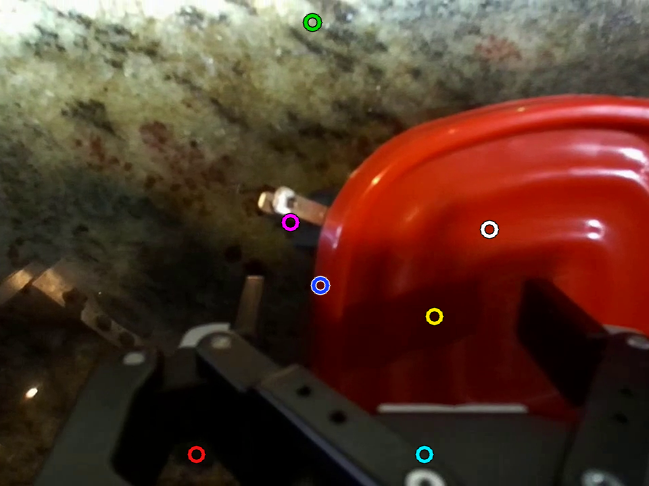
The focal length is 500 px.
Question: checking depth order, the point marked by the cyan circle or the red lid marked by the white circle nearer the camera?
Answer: point marked by the cyan circle

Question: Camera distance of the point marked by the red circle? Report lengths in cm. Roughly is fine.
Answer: 19

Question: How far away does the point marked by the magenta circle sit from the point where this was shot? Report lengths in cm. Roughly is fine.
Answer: 17

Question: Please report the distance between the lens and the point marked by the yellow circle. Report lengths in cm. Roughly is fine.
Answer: 17

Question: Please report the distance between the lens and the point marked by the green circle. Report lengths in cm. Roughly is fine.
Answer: 15

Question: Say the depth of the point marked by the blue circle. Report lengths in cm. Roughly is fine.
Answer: 15

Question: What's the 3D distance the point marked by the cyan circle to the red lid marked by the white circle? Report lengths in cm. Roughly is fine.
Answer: 10

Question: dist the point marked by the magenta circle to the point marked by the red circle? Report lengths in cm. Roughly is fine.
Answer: 10

